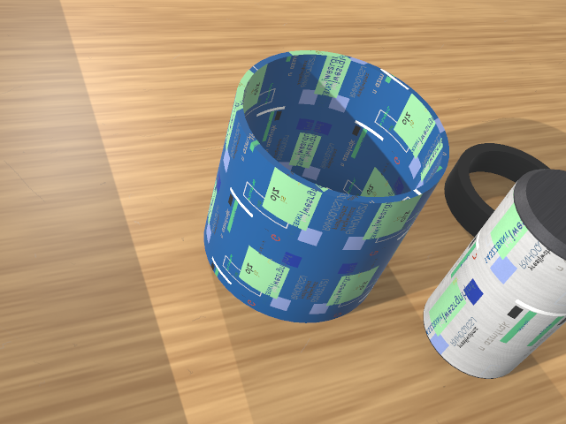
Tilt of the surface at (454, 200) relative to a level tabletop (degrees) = 90
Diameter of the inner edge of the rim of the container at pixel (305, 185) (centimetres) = 11
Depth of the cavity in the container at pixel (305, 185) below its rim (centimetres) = 11
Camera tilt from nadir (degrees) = 43
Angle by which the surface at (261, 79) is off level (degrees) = 90
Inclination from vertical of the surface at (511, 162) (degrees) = 0
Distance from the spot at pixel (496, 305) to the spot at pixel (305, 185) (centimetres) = 13
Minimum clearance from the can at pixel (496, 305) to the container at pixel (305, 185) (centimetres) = 3
